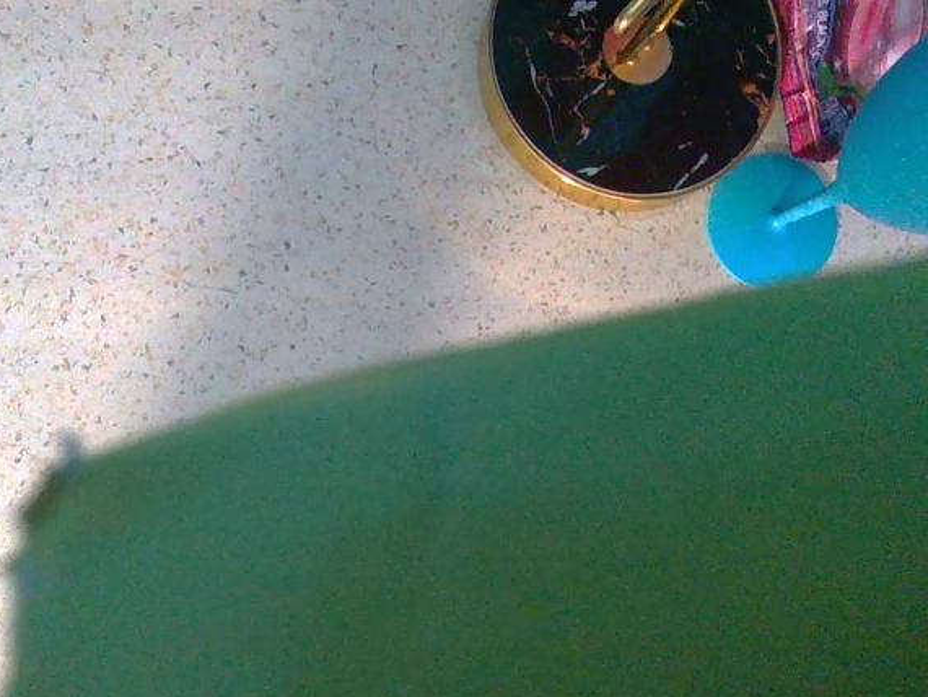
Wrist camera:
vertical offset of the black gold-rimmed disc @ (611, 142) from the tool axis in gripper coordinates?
1.6 in up.

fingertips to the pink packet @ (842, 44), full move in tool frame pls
8.6 in right; 3.3 in up; 12.0 in forward.

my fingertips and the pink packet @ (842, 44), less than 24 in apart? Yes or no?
Yes.

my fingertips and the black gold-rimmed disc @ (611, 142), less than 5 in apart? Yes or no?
No.

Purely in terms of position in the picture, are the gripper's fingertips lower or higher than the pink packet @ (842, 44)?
Lower.

